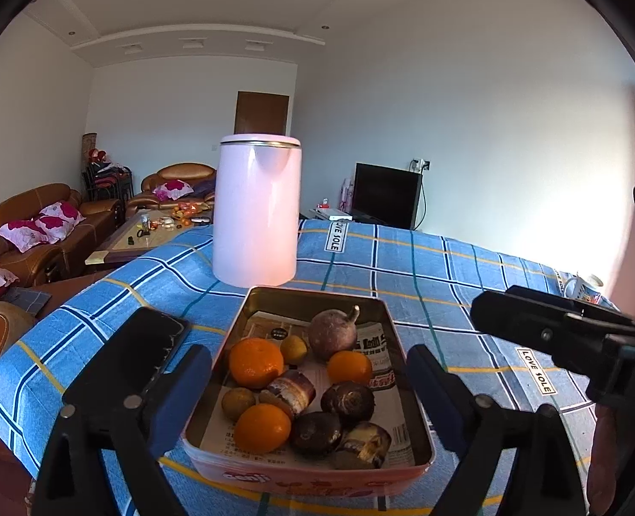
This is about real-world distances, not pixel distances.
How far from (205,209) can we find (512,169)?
7.645 ft

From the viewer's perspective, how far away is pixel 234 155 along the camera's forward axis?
310 millimetres

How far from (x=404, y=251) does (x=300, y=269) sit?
0.692 feet

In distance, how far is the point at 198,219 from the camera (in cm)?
181.2

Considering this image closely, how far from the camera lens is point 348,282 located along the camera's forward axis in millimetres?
413

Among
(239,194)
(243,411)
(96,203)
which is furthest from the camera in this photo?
(96,203)

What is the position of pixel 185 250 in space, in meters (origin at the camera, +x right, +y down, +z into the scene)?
(-0.216, -0.015, 0.388)

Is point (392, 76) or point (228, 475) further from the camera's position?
point (392, 76)

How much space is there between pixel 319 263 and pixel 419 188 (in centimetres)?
143.8

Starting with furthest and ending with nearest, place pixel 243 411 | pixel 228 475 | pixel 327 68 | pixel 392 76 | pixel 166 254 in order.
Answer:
pixel 327 68 > pixel 392 76 > pixel 166 254 > pixel 243 411 > pixel 228 475

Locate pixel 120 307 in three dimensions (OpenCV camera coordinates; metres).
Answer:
(-0.225, 0.052, 0.233)

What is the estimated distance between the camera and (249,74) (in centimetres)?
342.8

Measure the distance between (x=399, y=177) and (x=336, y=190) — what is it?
49.29 inches

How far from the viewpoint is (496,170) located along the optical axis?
1.217 metres

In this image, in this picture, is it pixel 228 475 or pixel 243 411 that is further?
pixel 243 411

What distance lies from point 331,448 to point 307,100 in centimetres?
414.6

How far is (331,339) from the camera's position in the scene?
225mm

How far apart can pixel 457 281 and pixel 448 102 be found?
5.331ft

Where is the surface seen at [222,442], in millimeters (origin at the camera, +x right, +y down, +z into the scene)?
(-67, 129, 141)

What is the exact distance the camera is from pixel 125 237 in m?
1.362

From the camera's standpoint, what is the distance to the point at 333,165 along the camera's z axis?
293.8cm

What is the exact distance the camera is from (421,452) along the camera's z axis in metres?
0.124

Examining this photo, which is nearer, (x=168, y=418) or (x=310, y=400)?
(x=168, y=418)
